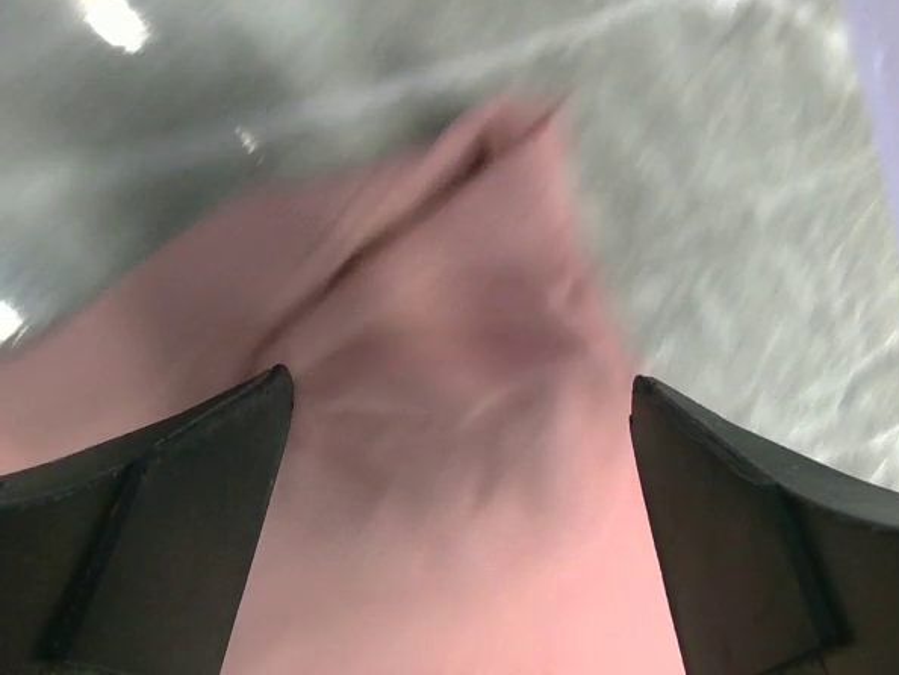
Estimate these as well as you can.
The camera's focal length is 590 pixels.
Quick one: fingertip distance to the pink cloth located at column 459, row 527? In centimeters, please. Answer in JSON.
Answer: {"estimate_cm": 8.6}
